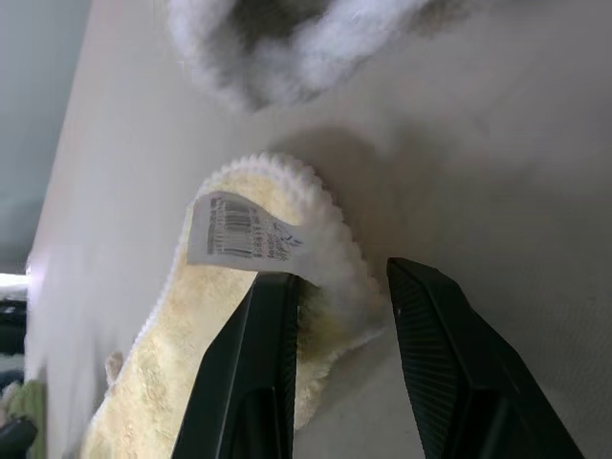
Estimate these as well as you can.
Between the surface at <255, 180> and the surface at <271, 307>, how far is it, in inches? Just the number. -> 2
Camera-to-surface at <469, 256> range, in inches? Just the number. -> 4
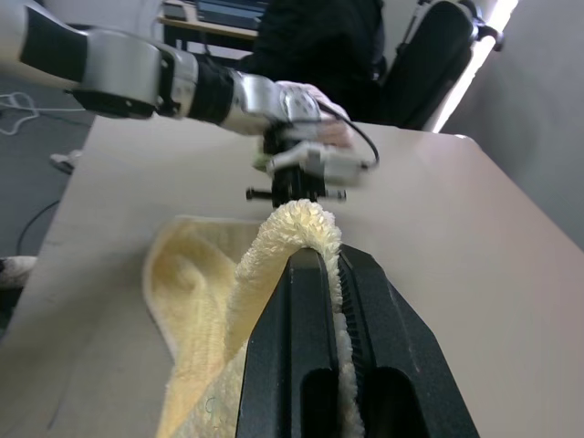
Between the surface at <161, 88> and the surface at <183, 366>, how far is it, in inches? Just the number. -> 10
Camera-to-surface at <78, 385> range, in inches? Just the number. -> 11
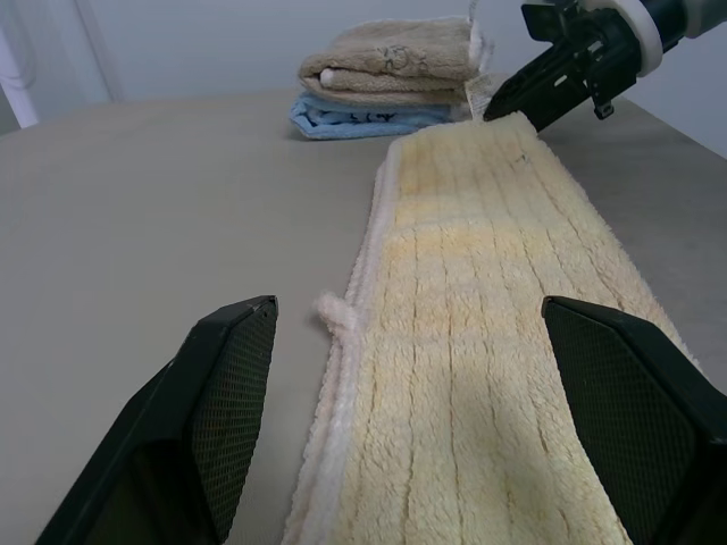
Between the surface at <508, 384> and the surface at <561, 28>, how far is it, in inches? Just the number. -> 12
Camera-to-surface at <588, 320> range, in inches? Just the number. -> 3
